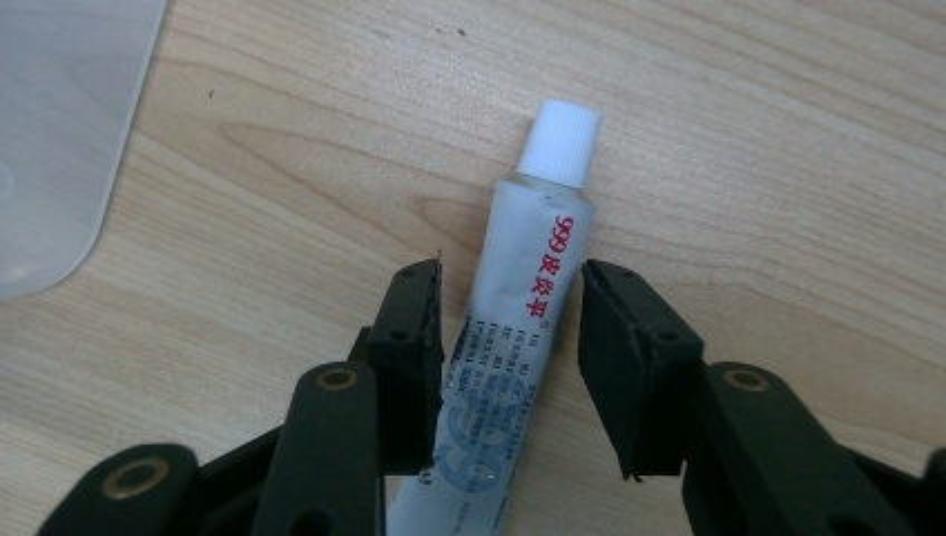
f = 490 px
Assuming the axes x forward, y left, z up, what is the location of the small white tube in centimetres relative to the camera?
[11.3, 0.5, -5.4]
